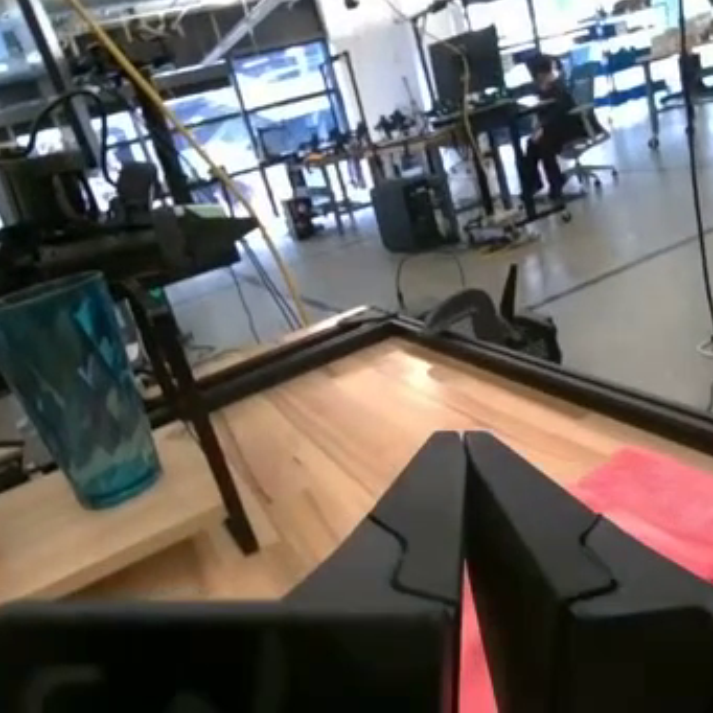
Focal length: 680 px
The cups at (x=76, y=396) sits 42 cm from the gripper's fingertips.
